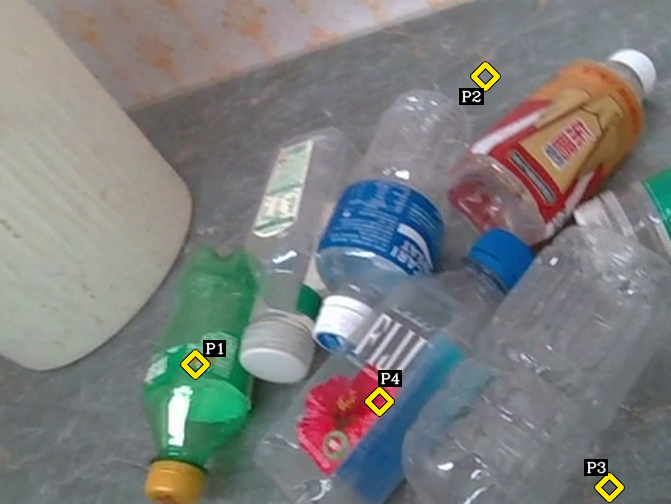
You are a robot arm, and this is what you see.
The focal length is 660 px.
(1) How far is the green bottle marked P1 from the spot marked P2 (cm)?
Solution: About 29 cm
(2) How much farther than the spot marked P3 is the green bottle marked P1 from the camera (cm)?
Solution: About 10 cm
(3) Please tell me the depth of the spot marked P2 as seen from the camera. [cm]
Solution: About 48 cm
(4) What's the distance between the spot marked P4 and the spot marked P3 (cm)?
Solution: About 10 cm
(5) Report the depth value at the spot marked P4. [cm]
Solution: About 28 cm
